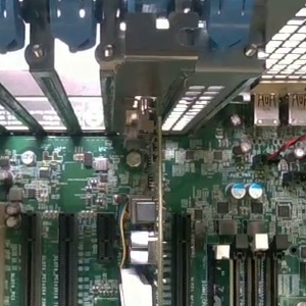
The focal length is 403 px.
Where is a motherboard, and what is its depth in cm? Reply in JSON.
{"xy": [270, 209], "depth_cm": 22.0}
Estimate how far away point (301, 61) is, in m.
0.17
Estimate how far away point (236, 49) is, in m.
0.11
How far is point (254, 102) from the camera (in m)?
0.21
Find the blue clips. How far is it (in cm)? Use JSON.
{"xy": [71, 11], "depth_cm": 10.1}
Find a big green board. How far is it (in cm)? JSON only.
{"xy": [77, 168], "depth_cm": 22.4}
